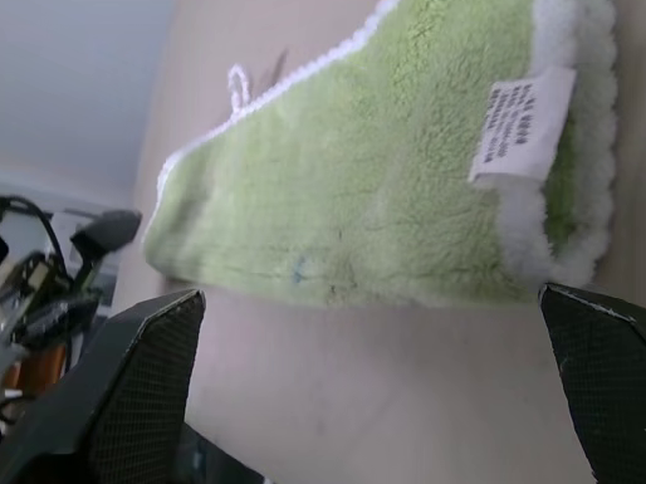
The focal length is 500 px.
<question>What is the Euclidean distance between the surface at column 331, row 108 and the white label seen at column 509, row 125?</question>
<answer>Just about 9.3 cm.</answer>
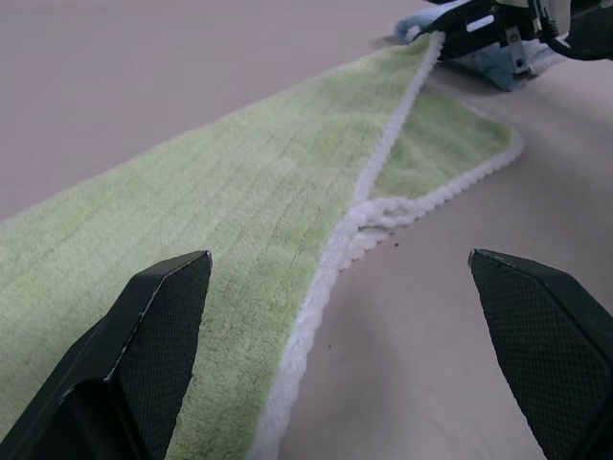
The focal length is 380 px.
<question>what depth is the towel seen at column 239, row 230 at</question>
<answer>16.6 cm from the camera.</answer>
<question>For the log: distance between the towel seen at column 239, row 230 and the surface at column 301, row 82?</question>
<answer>About 17.4 cm.</answer>
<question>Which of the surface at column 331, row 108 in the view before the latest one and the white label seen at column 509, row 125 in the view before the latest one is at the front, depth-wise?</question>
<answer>Looks like the white label seen at column 509, row 125 in the view before the latest one.</answer>
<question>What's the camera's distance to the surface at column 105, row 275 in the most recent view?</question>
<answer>It's 14.1 cm away.</answer>
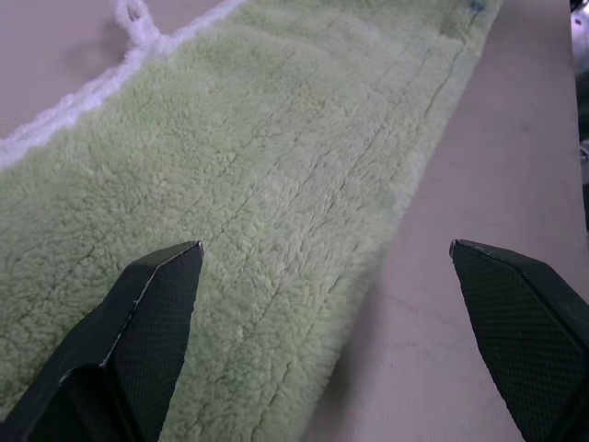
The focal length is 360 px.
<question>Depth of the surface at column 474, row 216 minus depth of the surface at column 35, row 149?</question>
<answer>Around 3.5 cm deeper.</answer>
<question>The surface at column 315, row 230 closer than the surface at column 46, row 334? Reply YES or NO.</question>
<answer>NO</answer>
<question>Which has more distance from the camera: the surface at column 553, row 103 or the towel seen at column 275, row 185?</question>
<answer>The surface at column 553, row 103 lies farther out.</answer>
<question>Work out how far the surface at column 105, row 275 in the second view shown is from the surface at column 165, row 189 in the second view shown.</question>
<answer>Just about 5.3 cm.</answer>
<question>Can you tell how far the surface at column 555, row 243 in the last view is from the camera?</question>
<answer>14.6 cm or so.</answer>
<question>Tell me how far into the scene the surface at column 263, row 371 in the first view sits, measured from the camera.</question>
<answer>The depth is 22.8 cm.</answer>
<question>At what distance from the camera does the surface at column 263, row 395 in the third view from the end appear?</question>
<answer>Looks like 22.6 cm.</answer>
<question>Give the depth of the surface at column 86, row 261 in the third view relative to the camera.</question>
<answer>Approximately 9.4 cm.</answer>
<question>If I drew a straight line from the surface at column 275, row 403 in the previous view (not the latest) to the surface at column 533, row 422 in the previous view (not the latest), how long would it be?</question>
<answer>The distance is about 7.3 cm.</answer>
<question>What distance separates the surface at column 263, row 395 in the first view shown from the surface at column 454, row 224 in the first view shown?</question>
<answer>I get 14.9 cm.</answer>
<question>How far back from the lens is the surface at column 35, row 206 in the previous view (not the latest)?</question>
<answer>Approximately 16.7 cm.</answer>
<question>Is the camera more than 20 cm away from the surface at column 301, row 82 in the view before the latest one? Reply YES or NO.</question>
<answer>YES</answer>
